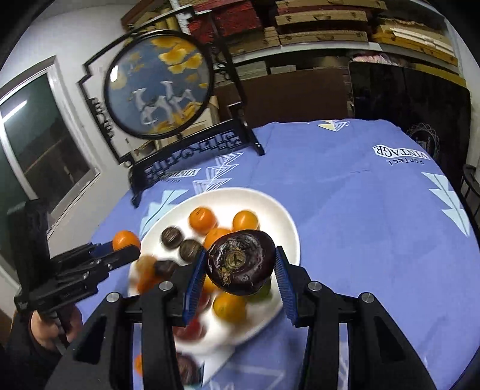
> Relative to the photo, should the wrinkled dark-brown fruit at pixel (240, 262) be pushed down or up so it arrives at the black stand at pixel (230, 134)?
up
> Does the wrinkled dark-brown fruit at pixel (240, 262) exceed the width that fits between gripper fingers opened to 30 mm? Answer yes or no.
yes
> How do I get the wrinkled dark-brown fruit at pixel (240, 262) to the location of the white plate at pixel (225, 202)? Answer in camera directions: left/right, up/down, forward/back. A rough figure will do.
27 mm to the left / 38 mm up / 207 mm forward
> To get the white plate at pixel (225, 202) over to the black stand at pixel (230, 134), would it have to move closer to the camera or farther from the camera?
farther
